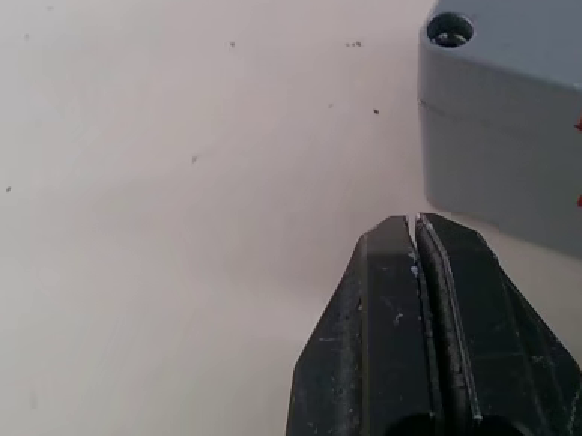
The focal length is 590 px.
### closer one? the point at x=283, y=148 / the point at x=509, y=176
the point at x=509, y=176

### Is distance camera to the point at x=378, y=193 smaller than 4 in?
no

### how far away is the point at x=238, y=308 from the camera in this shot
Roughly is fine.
approximately 5 in

